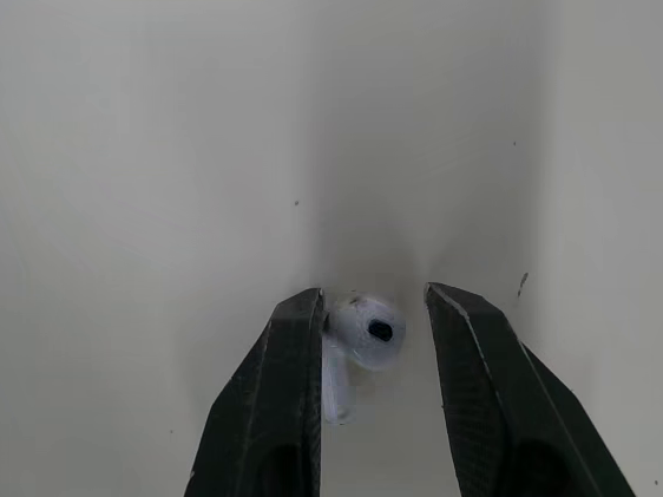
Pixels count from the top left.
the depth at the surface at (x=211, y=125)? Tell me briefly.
It's roughly 9.5 centimetres from the lens.
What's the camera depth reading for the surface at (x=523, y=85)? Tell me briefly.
Somewhere near 9.6 centimetres.
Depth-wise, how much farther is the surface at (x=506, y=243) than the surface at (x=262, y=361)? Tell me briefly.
by 3.5 centimetres
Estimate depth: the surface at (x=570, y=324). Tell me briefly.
Estimated at 11.0 centimetres.
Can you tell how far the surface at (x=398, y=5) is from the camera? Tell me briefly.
Around 9.0 centimetres.
